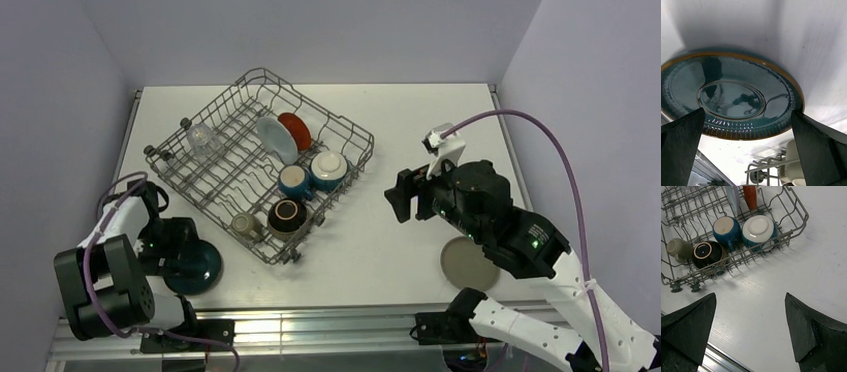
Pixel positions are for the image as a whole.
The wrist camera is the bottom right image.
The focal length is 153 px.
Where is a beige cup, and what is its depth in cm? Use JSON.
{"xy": [677, 248], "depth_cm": 45.8}
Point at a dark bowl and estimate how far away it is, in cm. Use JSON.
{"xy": [706, 252], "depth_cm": 42.7}
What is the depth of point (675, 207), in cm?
58.0
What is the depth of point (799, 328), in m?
0.100
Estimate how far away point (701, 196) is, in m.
0.581
